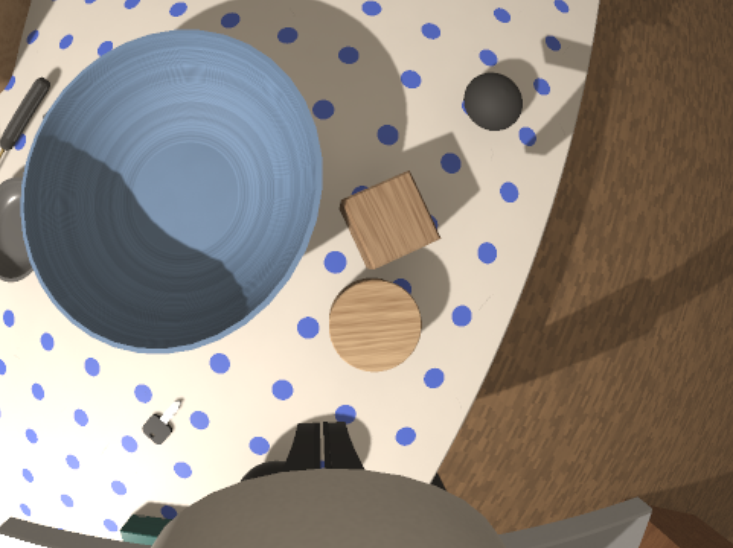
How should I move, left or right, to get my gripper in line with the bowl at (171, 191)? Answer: left
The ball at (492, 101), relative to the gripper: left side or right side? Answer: right
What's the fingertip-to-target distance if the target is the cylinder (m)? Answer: 0.121
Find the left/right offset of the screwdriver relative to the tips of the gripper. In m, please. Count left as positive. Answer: 0.235
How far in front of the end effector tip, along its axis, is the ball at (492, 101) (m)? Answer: 0.106
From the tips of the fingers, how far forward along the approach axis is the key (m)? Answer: 0.142
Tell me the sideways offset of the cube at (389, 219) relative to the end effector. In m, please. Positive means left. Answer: -0.038
